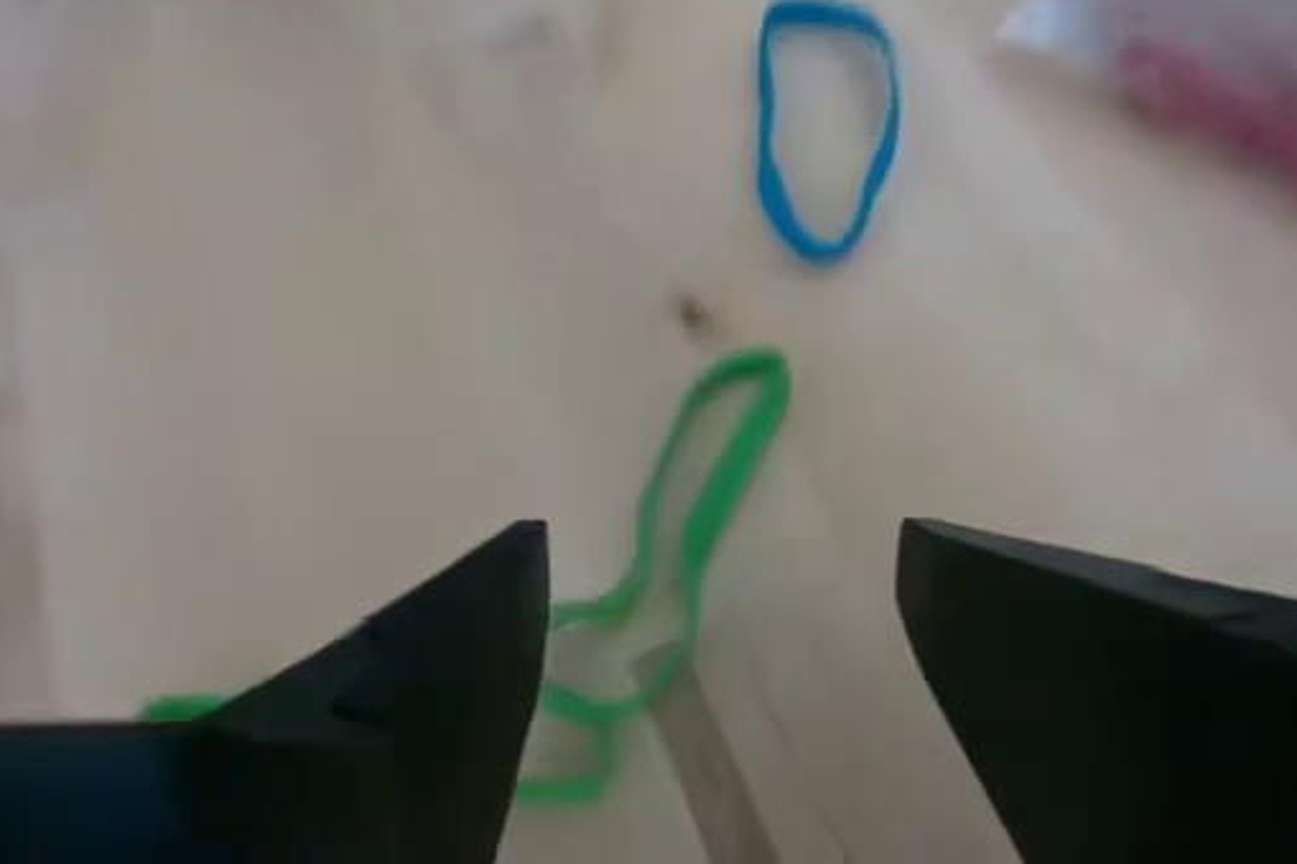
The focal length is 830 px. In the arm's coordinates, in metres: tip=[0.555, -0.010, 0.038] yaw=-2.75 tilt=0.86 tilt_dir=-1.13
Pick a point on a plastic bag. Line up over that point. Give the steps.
Plastic bag: at (1277, 47)
Going straight down, the gripper lands at: (718, 622)
Gap right in the image ≈ 0.141 m
Gap up in the image ≈ 0.139 m
Image right, in the arm's axes = (cos(yaw), sin(yaw)) = (cos(-2.75), sin(-2.75)) = (-0.924, -0.382)
Image up, in the arm's axes = (-sin(yaw), cos(yaw)) = (0.382, -0.924)
Move = gap right × image right + gap up × image up = 0.141 × (-0.924, -0.382) + 0.139 × (0.382, -0.924) = (-0.077, -0.182) m
Goal = tip + move = (0.555, -0.010) + (-0.077, -0.182) = (0.478, -0.192) m
Length of the move = √((-0.077)² + (-0.182)²) = 0.198 m
Lined up already (within 0.02 m)? 0.198 ≥ 0.02, so no
